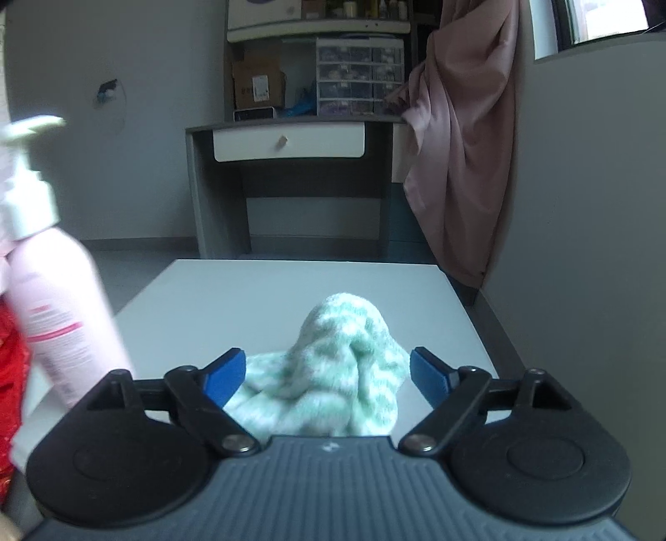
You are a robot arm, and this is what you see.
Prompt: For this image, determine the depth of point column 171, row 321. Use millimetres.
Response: Looking through the camera, point column 171, row 321 is about 335 millimetres away.

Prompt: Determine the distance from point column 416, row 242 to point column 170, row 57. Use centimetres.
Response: Straight-line distance, point column 416, row 242 to point column 170, row 57: 193.5 centimetres.

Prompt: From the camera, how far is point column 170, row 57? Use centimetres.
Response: From where the picture was taken, point column 170, row 57 is about 147.5 centimetres away.

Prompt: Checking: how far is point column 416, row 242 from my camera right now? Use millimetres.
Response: From the lens, point column 416, row 242 is about 1271 millimetres away.

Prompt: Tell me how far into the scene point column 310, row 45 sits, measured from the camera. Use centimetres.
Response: In this image, the depth of point column 310, row 45 is roughly 139.7 centimetres.

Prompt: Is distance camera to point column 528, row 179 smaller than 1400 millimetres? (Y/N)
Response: Y

